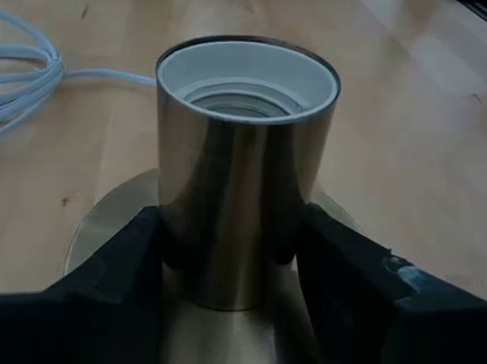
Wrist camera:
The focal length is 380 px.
A ruler laid along the metal socket tube would read about 6.8cm.
